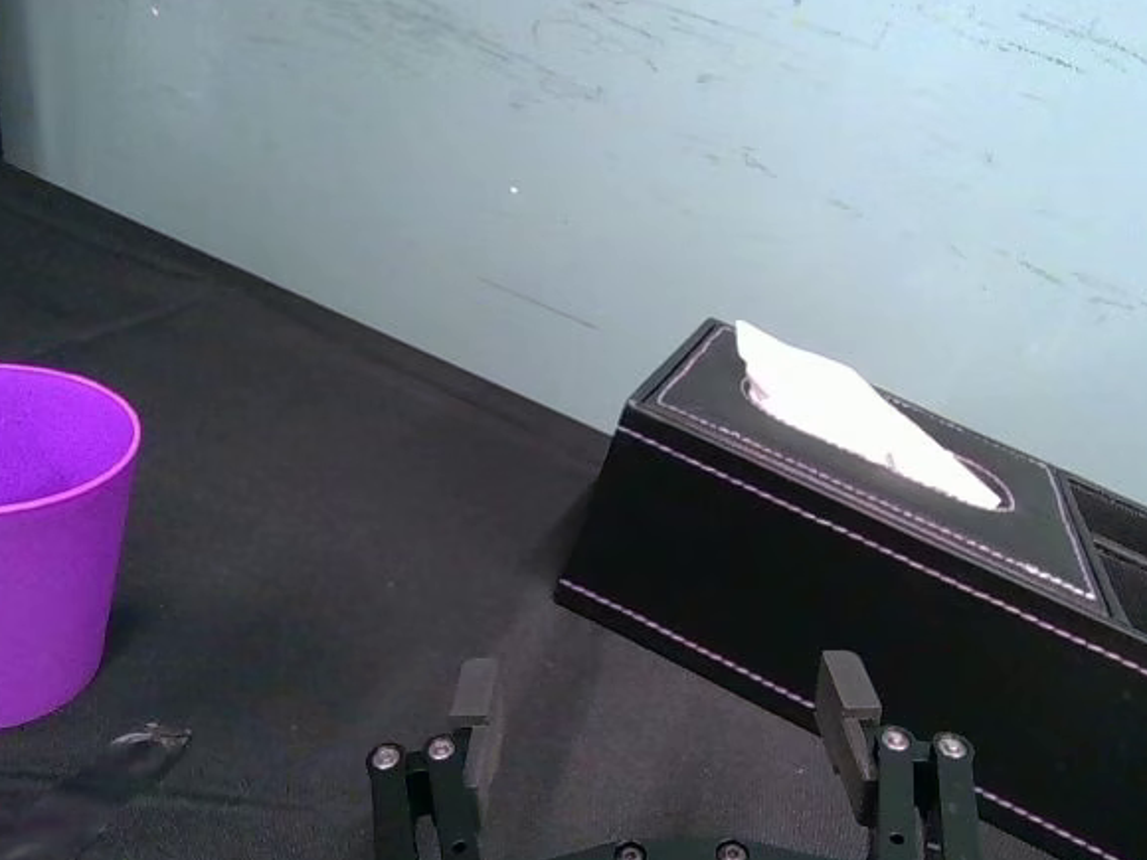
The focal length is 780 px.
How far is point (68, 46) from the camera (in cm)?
79.0
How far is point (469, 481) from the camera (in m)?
0.37
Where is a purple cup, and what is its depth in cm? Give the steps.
Pixel: (56, 439)
Edges: (55, 372), (55, 708)
Size in the image = 708 - 372 = 336 px
Actual size ~ 9.2 cm
Distance = focal length * actual size / size in the image = 780 * 9.2 / 336 = 21.4 cm
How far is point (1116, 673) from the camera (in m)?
0.24
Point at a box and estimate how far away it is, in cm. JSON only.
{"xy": [1053, 627], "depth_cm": 24.7}
